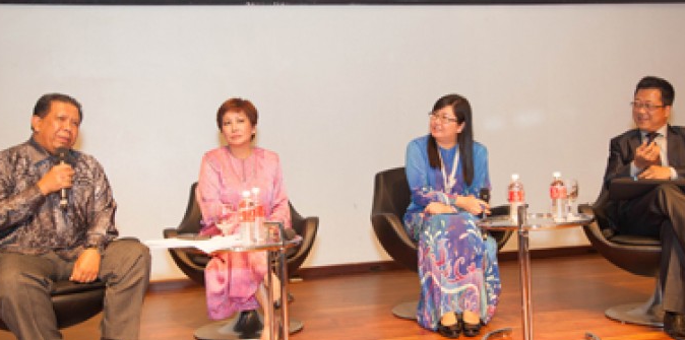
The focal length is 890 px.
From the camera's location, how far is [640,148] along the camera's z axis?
4777mm

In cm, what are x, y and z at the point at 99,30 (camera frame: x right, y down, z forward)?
(-163, -93, 597)

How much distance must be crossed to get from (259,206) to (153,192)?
9.38 feet

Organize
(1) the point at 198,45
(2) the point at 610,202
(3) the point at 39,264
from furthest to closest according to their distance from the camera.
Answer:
(1) the point at 198,45 > (2) the point at 610,202 > (3) the point at 39,264

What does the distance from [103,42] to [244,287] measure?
242 centimetres

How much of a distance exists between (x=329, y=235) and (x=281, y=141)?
0.78 meters

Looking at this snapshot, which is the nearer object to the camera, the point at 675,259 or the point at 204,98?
the point at 675,259

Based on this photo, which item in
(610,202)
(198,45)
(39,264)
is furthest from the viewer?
(198,45)

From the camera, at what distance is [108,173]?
605 cm

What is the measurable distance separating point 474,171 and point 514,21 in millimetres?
2116

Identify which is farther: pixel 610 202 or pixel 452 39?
pixel 452 39

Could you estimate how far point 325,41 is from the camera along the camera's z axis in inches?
250

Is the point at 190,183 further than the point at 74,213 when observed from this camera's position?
Yes

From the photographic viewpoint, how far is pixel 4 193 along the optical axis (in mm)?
4044

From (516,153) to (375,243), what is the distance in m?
1.28

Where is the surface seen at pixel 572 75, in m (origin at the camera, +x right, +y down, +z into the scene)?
(1.77, -0.73, 6.81)

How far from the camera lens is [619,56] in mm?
6885

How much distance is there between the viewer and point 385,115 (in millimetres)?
6486

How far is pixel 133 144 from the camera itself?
6.07 metres

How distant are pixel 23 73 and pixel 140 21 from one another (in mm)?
833

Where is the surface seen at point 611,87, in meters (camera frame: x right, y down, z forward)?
(2.09, -0.64, 6.88)

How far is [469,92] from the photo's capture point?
6625mm

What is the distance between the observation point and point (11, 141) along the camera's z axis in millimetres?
5859
